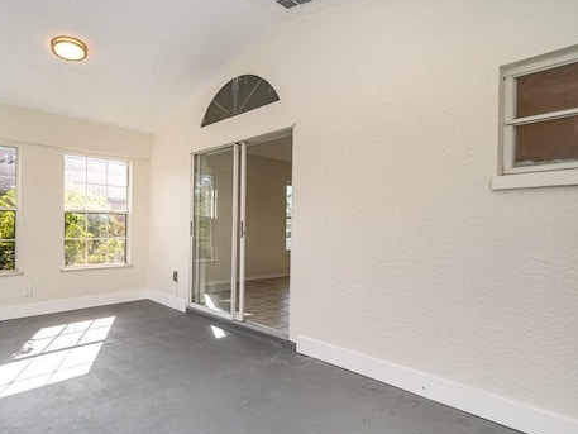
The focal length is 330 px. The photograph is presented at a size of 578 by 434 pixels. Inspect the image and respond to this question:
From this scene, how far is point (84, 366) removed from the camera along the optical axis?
8.97 ft

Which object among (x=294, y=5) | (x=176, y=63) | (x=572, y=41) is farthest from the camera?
(x=176, y=63)

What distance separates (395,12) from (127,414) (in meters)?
3.49

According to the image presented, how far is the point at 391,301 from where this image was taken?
2.65 metres

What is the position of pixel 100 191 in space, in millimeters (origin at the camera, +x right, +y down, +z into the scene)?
(-2850, -376, 4901)

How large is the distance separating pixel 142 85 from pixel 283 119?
1.96 meters

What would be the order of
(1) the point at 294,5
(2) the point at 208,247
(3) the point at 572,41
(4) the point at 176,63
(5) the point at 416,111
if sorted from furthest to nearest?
(2) the point at 208,247, (4) the point at 176,63, (1) the point at 294,5, (5) the point at 416,111, (3) the point at 572,41

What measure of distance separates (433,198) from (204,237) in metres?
3.02

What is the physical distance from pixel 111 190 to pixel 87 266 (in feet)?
3.92

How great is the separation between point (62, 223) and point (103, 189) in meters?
0.77

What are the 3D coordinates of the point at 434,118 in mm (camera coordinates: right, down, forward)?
(1041, -707, 2512)

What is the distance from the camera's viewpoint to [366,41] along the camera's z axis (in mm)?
2886

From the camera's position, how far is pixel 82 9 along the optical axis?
9.23ft

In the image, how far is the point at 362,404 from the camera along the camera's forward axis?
231 cm

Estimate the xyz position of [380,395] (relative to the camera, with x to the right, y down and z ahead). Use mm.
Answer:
(661, 1313, 2450)

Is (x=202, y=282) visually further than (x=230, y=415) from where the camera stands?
Yes

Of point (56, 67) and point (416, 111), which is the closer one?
point (416, 111)

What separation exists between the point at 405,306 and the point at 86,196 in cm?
452

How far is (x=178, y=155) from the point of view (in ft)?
15.9

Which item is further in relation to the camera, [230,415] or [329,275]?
[329,275]

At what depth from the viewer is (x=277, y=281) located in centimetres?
714

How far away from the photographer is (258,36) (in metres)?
3.64

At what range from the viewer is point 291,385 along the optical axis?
2.55m
